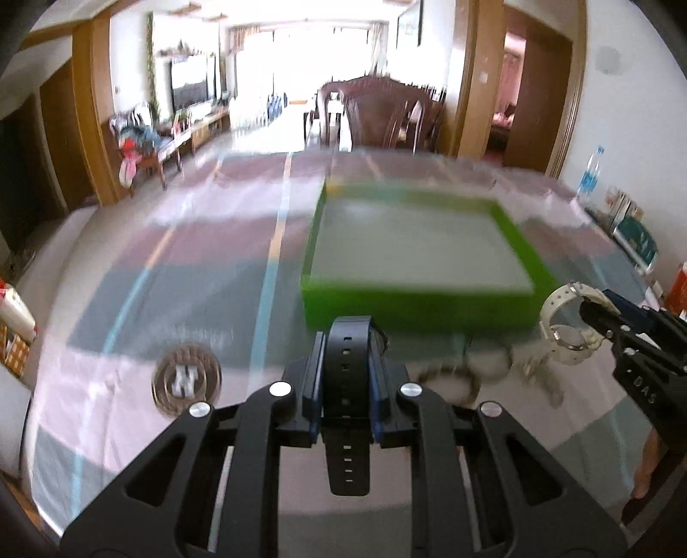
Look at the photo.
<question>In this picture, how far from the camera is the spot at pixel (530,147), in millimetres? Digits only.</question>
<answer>2250</answer>
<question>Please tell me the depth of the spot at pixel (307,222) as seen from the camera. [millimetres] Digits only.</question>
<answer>406</answer>
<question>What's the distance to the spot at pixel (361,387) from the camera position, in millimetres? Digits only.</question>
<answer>88</answer>
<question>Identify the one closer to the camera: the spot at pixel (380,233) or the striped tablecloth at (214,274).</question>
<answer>striped tablecloth at (214,274)</answer>
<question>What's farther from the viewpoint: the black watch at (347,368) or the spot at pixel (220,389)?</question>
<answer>spot at pixel (220,389)</answer>
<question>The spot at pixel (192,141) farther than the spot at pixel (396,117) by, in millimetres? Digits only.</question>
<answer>1965</answer>
